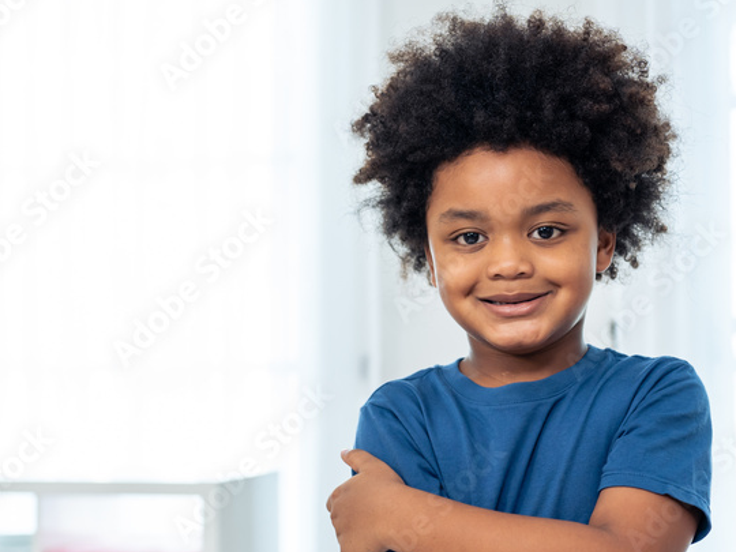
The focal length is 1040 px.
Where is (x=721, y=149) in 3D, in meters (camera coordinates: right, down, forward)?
(0.77, -0.28, 2.33)

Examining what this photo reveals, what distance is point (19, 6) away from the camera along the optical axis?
8.76 ft

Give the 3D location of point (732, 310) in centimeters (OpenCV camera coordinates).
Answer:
(79, 7, 232)

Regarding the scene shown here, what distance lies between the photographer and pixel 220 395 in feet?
8.42

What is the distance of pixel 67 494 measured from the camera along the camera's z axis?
2.06 meters

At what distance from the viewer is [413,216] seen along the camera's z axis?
104 cm

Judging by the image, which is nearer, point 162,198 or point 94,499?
point 94,499

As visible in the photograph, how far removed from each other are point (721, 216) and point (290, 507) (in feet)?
3.93

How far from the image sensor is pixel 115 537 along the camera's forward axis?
2.23m

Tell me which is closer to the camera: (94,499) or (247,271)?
(94,499)

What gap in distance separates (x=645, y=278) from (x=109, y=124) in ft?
4.46

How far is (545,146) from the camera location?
0.90m

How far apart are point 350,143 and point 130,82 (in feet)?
1.95

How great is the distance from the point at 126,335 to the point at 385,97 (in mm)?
1735

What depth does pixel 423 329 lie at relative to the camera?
253 centimetres

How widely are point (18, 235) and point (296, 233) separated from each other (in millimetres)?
722

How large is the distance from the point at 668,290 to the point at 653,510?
1605 millimetres

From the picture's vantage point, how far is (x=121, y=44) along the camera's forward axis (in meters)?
2.63

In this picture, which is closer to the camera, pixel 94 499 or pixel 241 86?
pixel 94 499

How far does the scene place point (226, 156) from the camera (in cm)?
259

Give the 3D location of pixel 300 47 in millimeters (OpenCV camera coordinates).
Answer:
(-167, -563, 2568)
